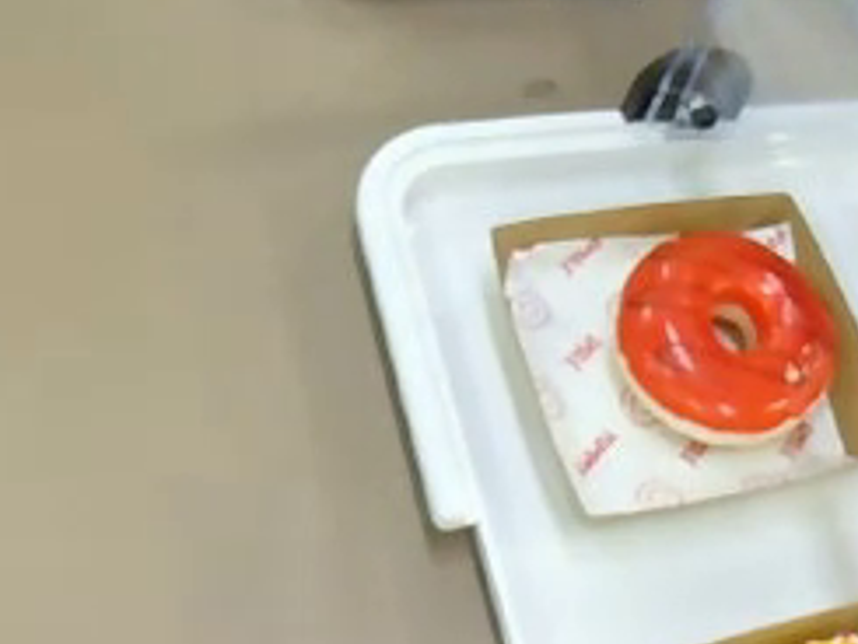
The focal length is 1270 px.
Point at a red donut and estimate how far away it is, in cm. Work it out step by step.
Location: (730, 351)
Edge pixels: (643, 259), (799, 415)
Apparent size = √((799 − 643)² + (415 − 259)²) = 221 px
Physical size ≈ 8.8 cm
Depth = focal length × physical size ÷ apparent size = 1270 × 8.8 ÷ 221 = 50.6 cm
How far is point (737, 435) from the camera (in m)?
0.48
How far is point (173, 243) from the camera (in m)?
0.52
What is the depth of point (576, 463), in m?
0.49
